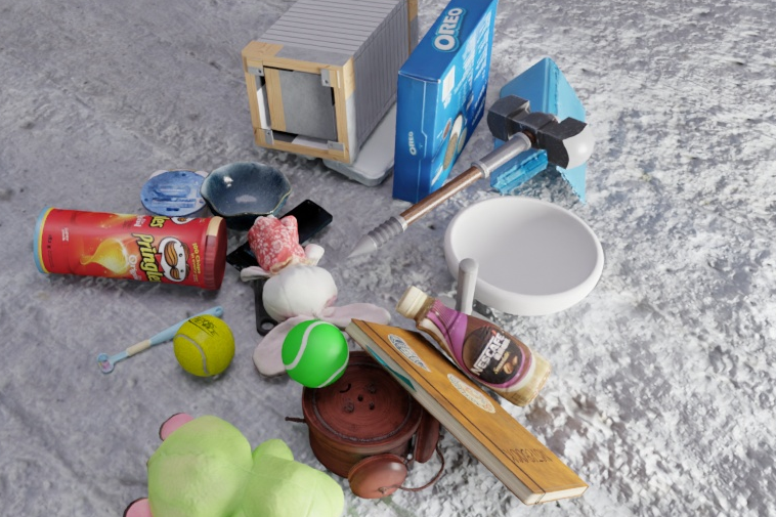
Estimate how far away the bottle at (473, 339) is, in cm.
97.8
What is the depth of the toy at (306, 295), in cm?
104.7
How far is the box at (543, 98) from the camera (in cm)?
128.1
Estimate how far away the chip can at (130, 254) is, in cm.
110.7
